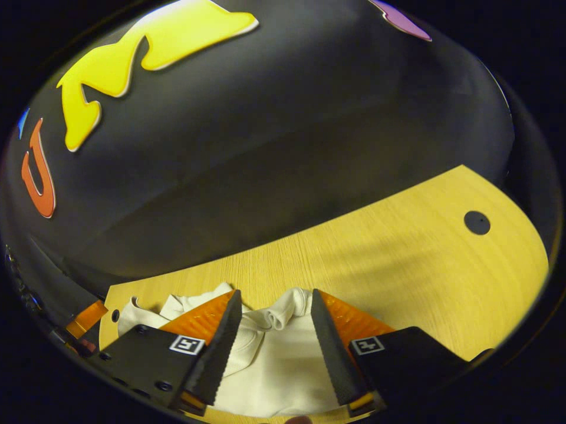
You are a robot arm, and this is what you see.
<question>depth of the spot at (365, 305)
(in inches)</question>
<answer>7.4 in</answer>
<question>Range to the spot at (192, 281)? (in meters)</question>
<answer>0.327 m</answer>
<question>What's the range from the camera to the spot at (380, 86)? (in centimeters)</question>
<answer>18.1 cm</answer>
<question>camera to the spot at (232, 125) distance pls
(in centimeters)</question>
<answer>20.5 cm</answer>
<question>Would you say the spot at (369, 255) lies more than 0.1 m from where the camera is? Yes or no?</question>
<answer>yes</answer>
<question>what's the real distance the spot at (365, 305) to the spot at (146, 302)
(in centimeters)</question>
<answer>45.8 cm</answer>
